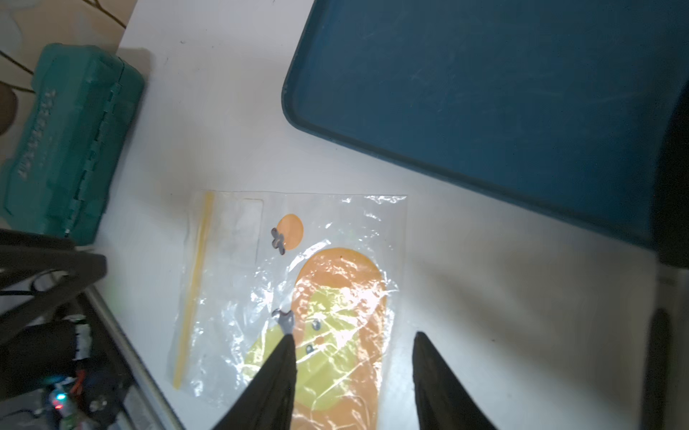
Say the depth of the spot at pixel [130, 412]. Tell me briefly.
Its depth is about 25.3 centimetres.

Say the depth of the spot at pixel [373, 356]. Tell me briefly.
Its depth is about 16.6 centimetres.

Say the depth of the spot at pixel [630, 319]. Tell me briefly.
Its depth is about 12.0 centimetres.

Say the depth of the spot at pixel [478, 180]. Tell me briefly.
Its depth is about 15.1 centimetres.

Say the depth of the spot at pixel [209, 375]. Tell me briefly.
Its depth is about 21.9 centimetres.

